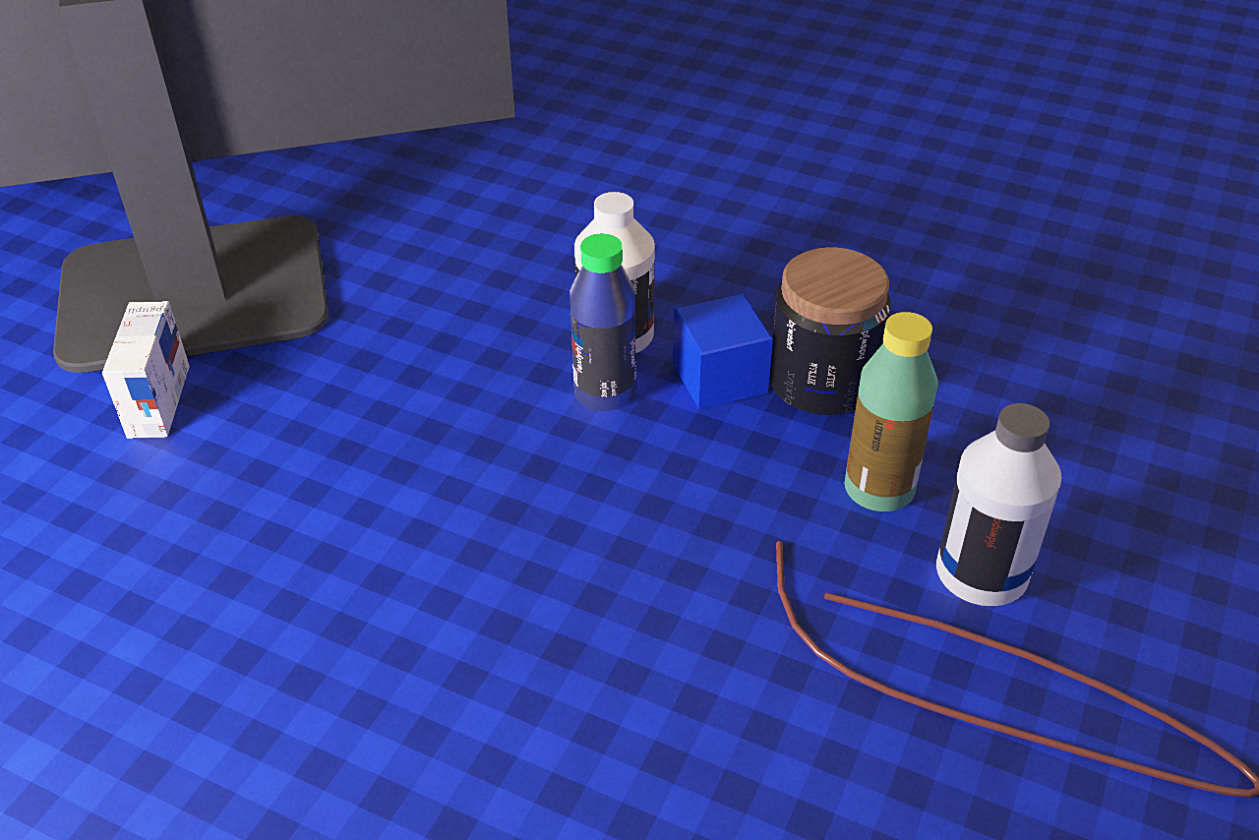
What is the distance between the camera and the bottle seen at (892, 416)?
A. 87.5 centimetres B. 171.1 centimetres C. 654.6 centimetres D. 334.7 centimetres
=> A
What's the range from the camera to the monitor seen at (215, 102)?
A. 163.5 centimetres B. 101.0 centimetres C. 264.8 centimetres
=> B
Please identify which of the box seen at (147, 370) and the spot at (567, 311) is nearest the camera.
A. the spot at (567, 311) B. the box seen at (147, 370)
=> B
